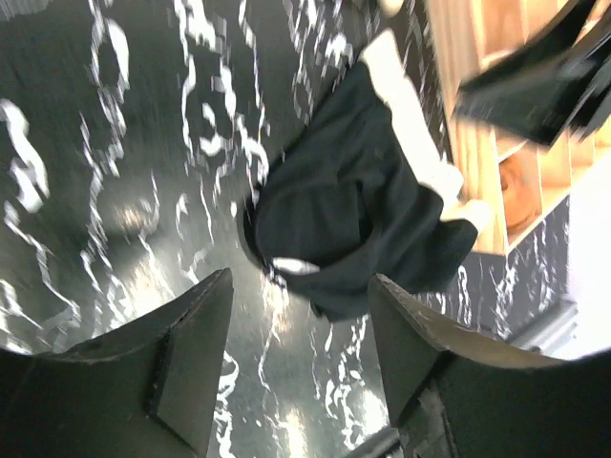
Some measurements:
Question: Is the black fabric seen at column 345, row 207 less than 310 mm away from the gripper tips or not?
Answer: Yes.

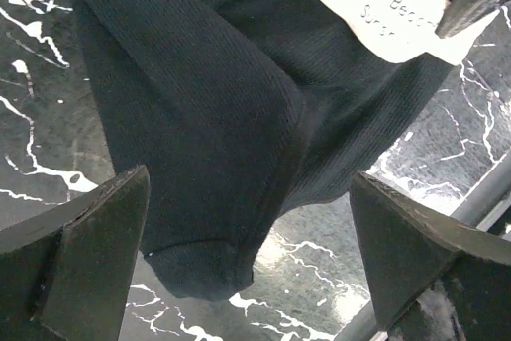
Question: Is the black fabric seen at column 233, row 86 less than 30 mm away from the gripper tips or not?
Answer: No.

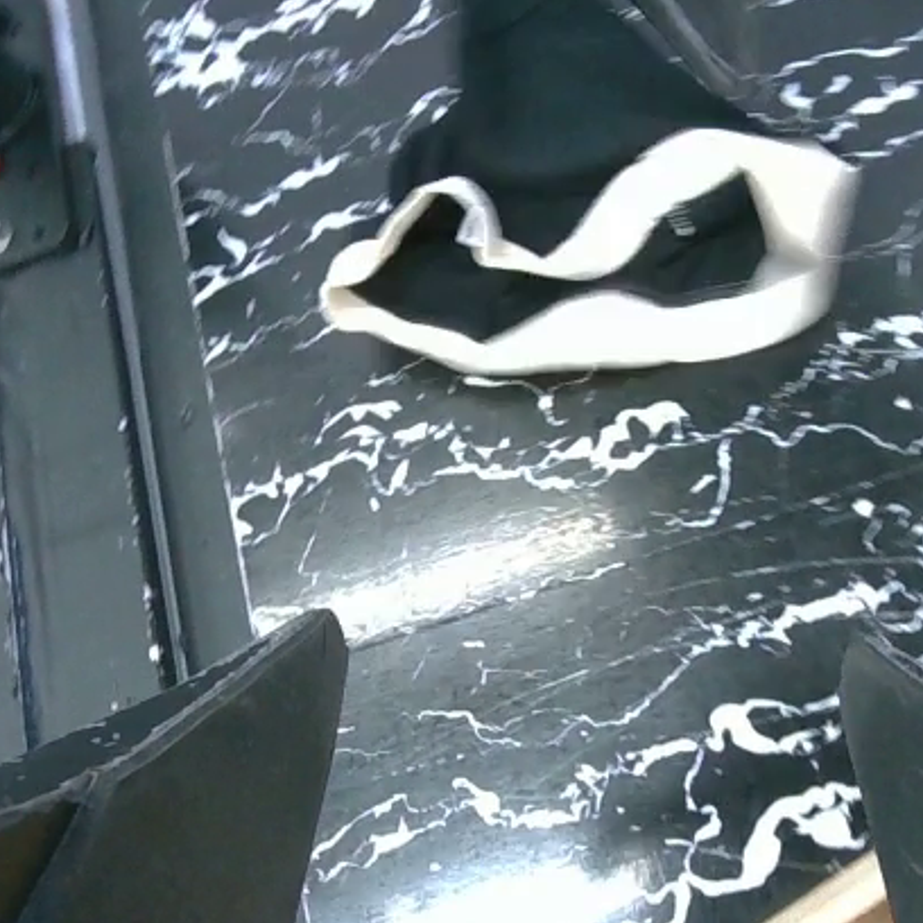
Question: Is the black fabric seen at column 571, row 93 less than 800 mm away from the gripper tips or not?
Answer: Yes.

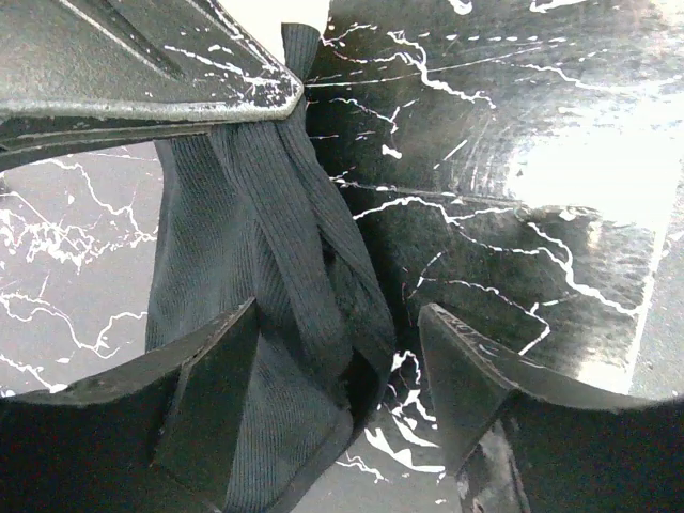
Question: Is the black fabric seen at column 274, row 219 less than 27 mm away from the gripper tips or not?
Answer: No.

